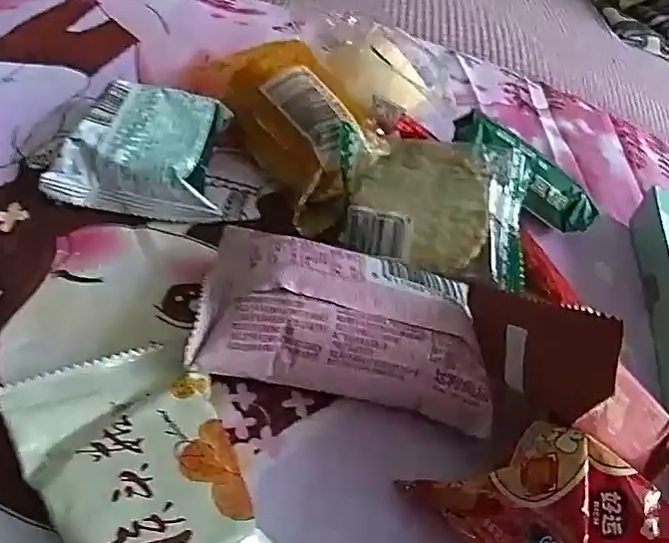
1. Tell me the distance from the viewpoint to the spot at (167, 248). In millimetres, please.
225 mm
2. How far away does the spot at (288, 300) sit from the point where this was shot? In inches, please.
7.0 in
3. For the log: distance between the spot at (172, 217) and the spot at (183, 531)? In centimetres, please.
13.1 cm
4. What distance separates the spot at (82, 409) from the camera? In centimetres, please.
15.6 cm
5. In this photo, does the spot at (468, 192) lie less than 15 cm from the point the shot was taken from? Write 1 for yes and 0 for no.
0
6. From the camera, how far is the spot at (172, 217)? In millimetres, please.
232 mm
